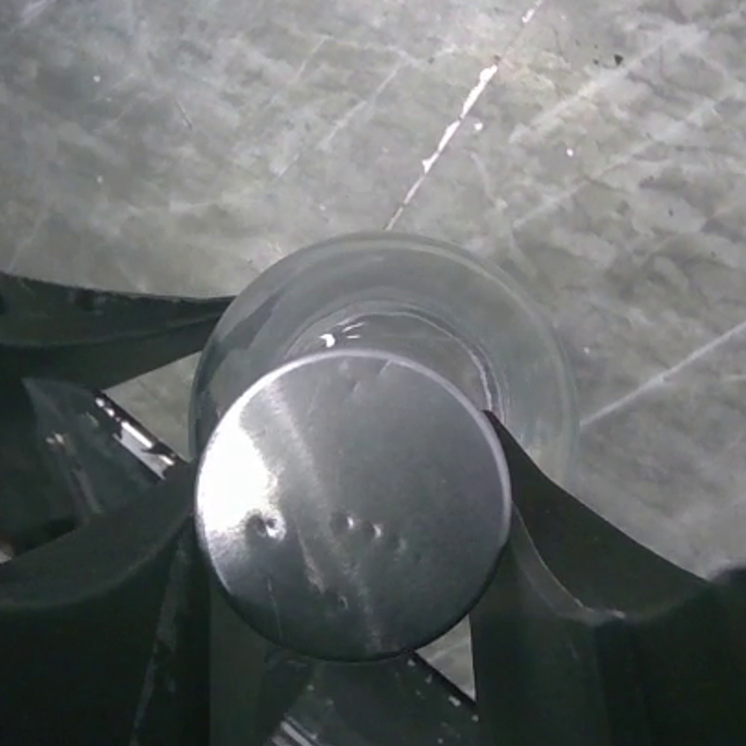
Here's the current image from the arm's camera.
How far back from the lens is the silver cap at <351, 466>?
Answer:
85 mm
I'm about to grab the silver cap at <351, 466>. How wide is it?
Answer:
34 mm
